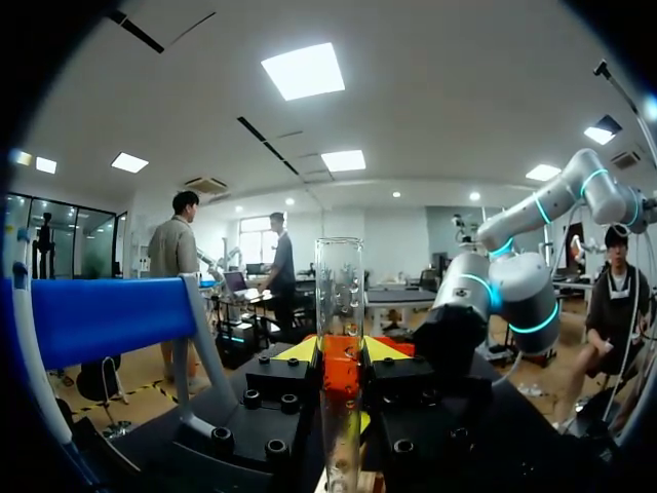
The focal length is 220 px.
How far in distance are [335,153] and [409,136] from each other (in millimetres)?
1059

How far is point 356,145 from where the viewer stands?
268.2cm

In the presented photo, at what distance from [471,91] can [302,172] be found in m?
2.88

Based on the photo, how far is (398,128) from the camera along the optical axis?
2.26 meters

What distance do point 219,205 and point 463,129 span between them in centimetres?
507.6

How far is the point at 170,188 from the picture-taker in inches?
128.76

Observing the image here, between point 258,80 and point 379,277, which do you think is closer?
point 258,80

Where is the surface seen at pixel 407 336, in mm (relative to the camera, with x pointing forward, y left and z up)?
(2088, -702, -820)

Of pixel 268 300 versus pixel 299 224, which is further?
pixel 299 224

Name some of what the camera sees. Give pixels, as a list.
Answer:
- tube (339, 309)

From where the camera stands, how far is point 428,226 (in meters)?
5.09

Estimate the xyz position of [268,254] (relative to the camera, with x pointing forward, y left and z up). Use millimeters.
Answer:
(5733, 1929, 85)

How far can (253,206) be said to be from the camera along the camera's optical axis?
16.058 feet

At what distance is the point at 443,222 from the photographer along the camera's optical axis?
504.1cm

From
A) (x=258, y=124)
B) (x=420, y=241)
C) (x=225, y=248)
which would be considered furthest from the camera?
(x=420, y=241)

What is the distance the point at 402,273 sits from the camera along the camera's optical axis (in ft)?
12.94

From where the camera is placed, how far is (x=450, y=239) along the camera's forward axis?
4993 mm

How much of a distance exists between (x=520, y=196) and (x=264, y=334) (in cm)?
581.4
